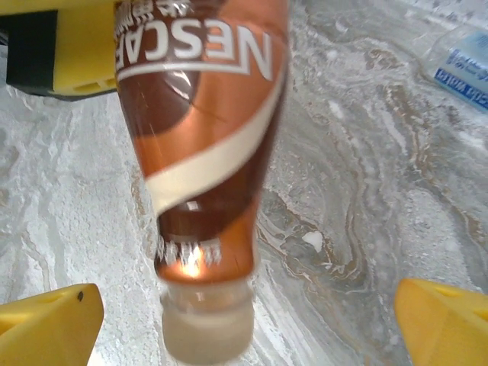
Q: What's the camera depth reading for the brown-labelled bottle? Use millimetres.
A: 76mm
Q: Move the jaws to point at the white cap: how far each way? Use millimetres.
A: Left: 12mm, down: 12mm
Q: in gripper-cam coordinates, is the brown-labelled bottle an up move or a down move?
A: Up
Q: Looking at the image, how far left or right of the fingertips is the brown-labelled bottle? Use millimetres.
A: Left: 12mm
